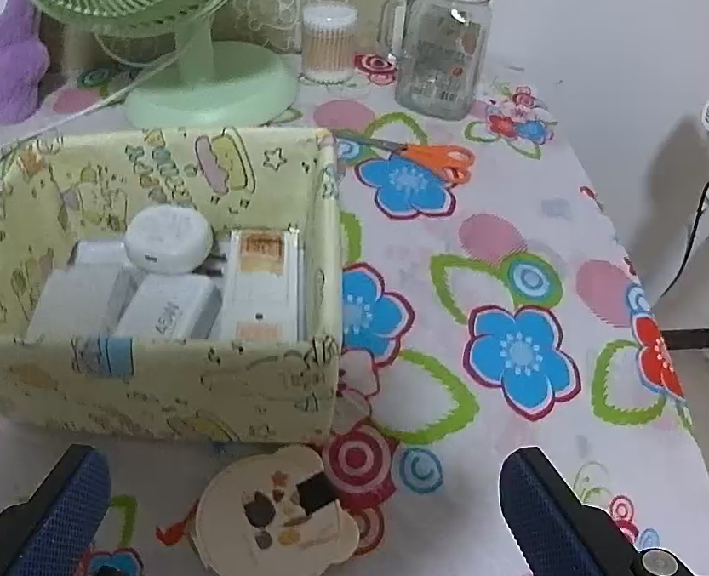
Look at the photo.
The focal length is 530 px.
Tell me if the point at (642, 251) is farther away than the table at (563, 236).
yes
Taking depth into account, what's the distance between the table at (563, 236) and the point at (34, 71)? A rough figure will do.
21 in
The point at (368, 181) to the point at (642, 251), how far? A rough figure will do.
28 in
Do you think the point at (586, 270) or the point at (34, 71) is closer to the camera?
the point at (586, 270)
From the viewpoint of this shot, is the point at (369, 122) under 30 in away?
yes
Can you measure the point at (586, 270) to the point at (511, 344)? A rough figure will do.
4 in
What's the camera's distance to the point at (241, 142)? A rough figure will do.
12 in
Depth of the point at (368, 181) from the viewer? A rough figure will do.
17 in
